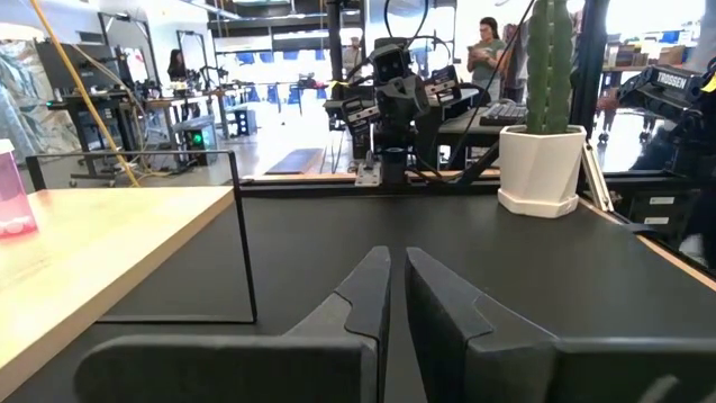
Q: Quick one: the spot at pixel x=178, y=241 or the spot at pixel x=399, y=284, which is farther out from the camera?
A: the spot at pixel x=399, y=284
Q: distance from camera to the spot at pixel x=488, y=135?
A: 41.4 inches
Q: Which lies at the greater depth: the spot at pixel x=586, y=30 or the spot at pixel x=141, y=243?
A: the spot at pixel x=586, y=30
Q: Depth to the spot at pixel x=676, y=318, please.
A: 13.9 inches
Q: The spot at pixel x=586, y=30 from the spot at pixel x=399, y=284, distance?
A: 23.0 inches
